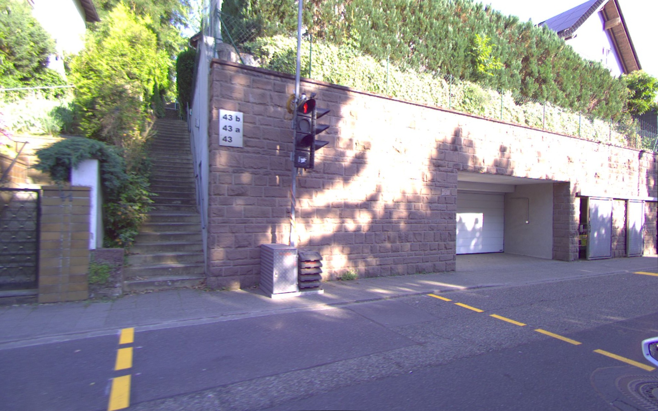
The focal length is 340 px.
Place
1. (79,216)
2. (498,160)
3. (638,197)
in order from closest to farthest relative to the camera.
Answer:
(79,216) < (498,160) < (638,197)

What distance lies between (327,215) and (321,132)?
5.30 feet

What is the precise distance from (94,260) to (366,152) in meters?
5.26

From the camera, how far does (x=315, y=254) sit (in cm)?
595

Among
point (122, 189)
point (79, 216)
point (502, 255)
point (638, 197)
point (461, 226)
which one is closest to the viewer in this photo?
point (79, 216)

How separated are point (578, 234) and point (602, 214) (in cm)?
156

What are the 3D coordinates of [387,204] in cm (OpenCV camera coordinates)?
(125, -7, 755)

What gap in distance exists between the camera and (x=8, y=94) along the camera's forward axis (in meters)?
10.3

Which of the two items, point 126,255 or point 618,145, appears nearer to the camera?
point 126,255

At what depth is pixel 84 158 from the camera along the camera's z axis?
16.8 feet

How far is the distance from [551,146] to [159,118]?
1562 cm

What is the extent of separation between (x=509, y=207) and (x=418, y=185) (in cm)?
662

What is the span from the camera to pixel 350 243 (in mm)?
7091

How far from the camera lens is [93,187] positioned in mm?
5220

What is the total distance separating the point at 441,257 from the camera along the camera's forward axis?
8.37 metres

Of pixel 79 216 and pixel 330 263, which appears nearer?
pixel 79 216

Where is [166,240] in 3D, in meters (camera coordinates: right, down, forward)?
(-3.25, 0.62, 6.66)

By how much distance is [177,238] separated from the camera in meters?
6.87

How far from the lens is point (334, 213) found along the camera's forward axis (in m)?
6.87

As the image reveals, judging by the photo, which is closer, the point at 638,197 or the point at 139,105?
the point at 139,105

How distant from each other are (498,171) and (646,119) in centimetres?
1362

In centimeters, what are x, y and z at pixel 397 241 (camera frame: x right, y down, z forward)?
(150, 73, 773)

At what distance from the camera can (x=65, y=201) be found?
4.98 meters
